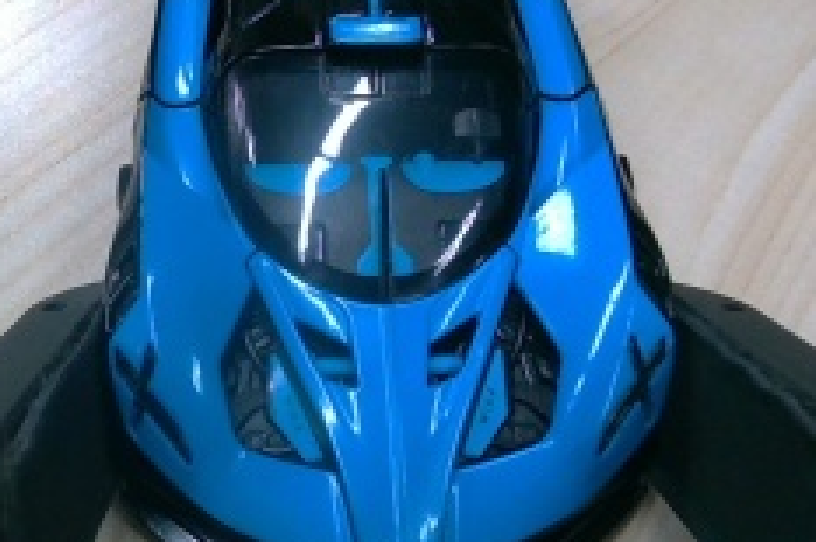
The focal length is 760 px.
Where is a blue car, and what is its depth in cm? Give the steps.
Pixel: (390, 284)
Edges: (117, 241), (656, 241)
Apparent span = 656 - 117 = 539 px
Real span: about 5.9 cm
Depth = focal length * real span / apparent span = 760 * 5.9 / 539 = 8.3 cm
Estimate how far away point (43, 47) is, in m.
0.144
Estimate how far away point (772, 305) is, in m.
0.115
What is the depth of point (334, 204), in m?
0.081
